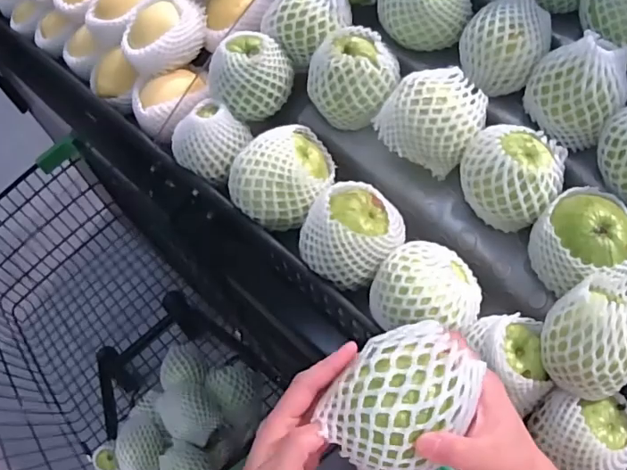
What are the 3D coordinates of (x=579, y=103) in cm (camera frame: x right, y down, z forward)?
(24.3, -13.1, 45.9)

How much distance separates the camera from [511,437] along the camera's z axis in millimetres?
327

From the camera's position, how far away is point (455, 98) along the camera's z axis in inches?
19.71

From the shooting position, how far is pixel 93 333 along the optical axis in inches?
42.30

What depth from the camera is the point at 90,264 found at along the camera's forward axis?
1.124m

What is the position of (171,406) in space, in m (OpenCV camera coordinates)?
(-0.246, 0.289, 0.890)

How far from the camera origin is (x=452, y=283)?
461mm

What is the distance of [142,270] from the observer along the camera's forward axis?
1.125m

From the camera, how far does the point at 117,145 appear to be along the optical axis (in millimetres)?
764

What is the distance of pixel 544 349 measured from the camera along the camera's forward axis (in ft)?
1.407

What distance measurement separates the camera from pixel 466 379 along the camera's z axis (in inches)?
12.75

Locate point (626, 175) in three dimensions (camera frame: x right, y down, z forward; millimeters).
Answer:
(280, -64, 439)
